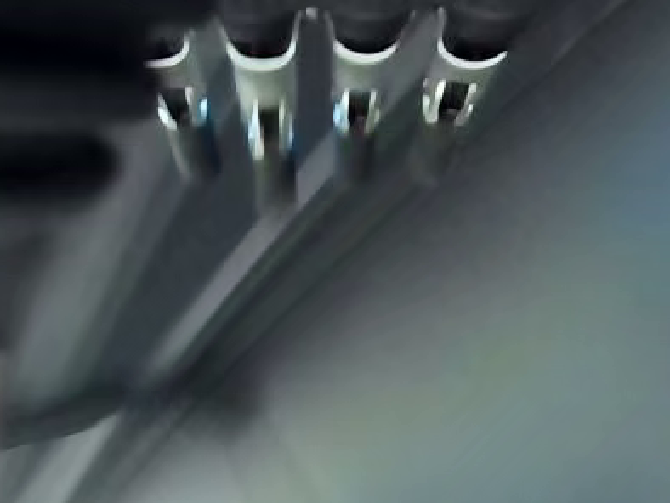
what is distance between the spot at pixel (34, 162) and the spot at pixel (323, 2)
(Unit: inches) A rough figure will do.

around 2 inches

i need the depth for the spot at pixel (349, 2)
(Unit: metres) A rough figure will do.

around 0.07 metres

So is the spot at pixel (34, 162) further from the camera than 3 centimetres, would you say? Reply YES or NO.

YES

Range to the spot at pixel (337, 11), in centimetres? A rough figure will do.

around 8 centimetres

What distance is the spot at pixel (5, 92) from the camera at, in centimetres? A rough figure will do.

around 6 centimetres

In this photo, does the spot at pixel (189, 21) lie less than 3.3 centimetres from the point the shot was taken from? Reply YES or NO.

NO

